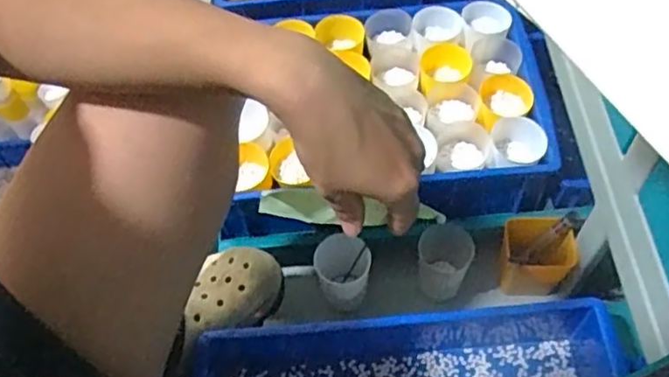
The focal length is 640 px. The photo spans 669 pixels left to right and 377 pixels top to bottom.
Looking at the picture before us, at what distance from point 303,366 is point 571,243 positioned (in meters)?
0.327

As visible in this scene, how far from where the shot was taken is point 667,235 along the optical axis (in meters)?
0.519

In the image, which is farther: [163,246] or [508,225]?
[508,225]

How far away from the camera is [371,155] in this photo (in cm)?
35.0

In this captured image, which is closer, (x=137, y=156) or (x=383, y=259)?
(x=137, y=156)

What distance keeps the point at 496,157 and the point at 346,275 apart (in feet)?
0.704

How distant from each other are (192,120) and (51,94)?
104.4 centimetres

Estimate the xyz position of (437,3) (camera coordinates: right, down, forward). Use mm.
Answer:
(135, -243, 841)

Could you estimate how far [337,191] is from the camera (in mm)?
368

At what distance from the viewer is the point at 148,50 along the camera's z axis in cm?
33.4

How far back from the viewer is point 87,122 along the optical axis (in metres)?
0.387

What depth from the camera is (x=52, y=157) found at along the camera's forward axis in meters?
0.401

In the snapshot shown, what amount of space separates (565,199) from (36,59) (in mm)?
591

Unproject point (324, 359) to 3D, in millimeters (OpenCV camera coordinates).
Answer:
(-11, 187, 697)

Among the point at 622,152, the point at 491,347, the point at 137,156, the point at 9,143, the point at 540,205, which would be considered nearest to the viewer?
the point at 137,156

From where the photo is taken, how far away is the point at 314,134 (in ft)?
1.105

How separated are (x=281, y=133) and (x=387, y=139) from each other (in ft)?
1.327

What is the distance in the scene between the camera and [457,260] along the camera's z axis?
73.3 cm

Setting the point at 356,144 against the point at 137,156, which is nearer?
the point at 356,144

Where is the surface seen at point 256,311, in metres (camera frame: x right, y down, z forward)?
(-0.082, 0.130, 0.675)

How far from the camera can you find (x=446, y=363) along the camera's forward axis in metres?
0.687

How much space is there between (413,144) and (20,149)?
1.373 m

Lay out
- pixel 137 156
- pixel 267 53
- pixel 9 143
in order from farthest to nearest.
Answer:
1. pixel 9 143
2. pixel 137 156
3. pixel 267 53
